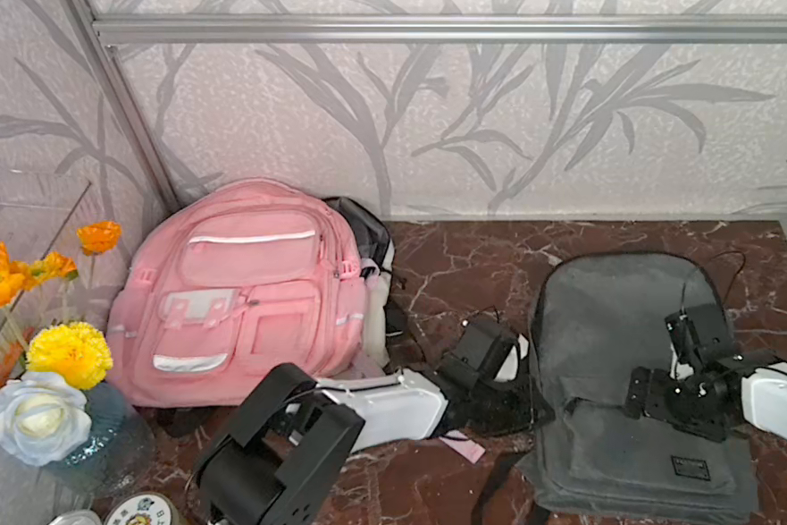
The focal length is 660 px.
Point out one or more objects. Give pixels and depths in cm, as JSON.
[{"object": "teal glass vase", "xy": [117, 450], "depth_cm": 95.2}, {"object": "small orange artificial flower", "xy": [100, 235], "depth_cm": 75.1}, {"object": "yellow artificial flower", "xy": [78, 351], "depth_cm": 68.3}]
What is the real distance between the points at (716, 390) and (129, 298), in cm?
88.0
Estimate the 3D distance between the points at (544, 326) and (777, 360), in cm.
41.3
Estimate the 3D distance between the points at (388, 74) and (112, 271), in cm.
54.6
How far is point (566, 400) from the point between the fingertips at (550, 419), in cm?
3.8
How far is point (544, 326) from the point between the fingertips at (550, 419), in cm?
15.8
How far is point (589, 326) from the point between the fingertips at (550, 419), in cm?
17.6
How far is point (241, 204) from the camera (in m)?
1.17
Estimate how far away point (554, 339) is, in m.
1.02
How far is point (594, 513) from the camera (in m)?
0.87
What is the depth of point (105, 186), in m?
1.04
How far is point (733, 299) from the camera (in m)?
1.13
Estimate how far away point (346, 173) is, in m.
1.20
